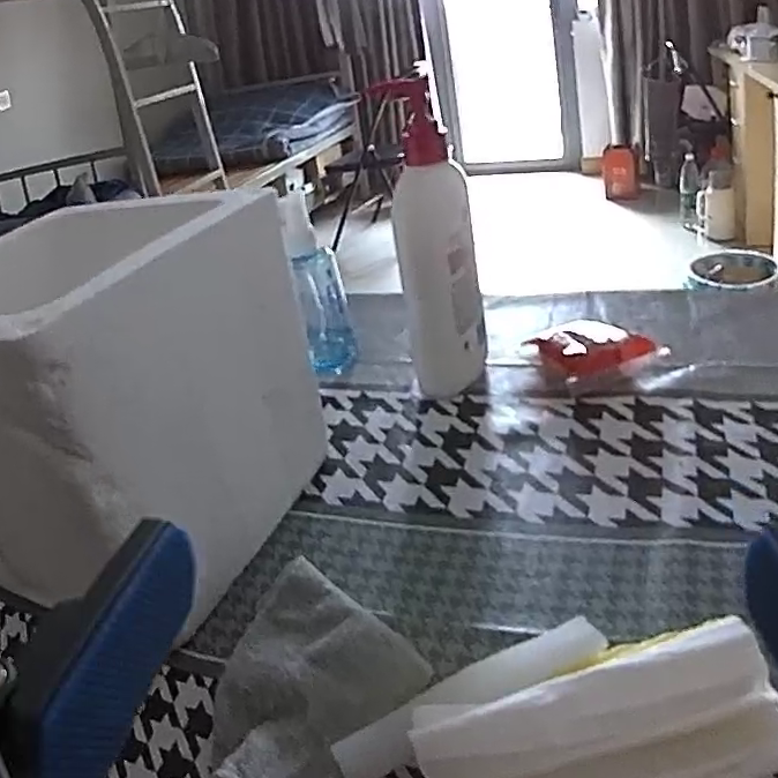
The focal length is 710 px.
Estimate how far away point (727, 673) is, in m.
0.199
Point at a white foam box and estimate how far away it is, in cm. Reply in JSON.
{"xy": [98, 387], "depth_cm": 23.2}
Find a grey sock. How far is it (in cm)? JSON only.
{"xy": [294, 710], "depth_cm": 23.3}
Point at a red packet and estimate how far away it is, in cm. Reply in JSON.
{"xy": [595, 352], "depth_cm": 43.3}
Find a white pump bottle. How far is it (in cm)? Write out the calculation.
Position in the image: (439, 260)
Edge pixels: (409, 78), (459, 392)
Apparent size = sqrt((459 - 409)^2 + (392 - 78)^2) = 318 px
Physical size: about 19.7 cm
Distance from the camera = focal length * physical size / apparent size = 710 * 19.7 / 318 = 44.0 cm
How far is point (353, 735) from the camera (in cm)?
22.1
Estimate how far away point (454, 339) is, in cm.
44.0
